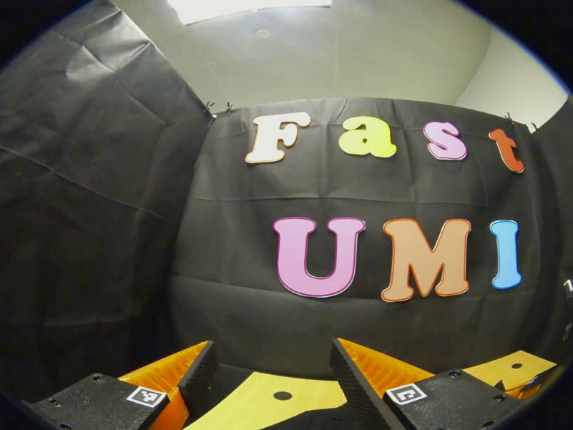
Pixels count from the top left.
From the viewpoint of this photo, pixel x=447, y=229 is 25.5 inches away.
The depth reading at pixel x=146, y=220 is 26.2 inches.
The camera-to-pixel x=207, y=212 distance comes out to 36.1 inches.
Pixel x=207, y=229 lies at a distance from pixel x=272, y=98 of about 78.0 inches.
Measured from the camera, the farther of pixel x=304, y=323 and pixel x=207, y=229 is pixel x=207, y=229.
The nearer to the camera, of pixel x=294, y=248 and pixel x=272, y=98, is pixel x=294, y=248.
